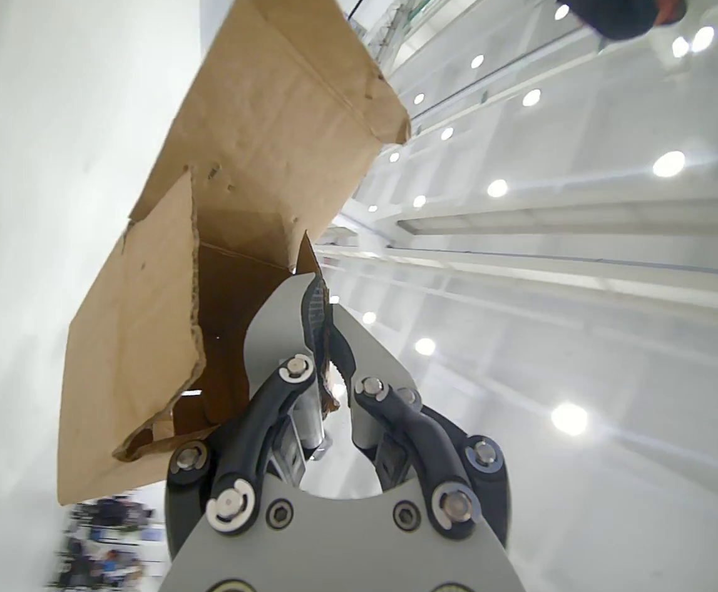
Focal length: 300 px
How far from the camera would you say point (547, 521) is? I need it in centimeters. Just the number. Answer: 398
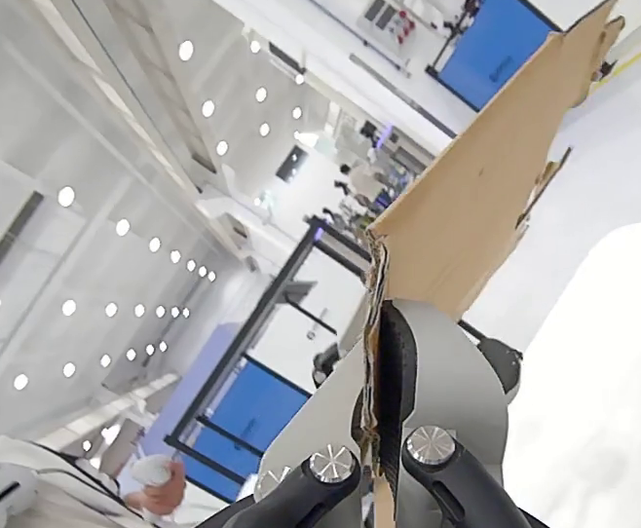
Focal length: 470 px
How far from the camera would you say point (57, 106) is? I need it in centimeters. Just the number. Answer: 433
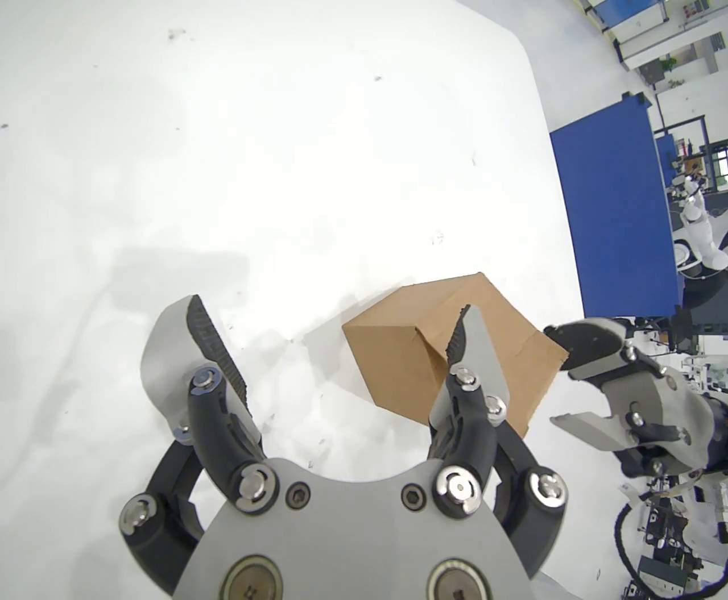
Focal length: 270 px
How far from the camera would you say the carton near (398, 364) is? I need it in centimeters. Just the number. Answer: 18
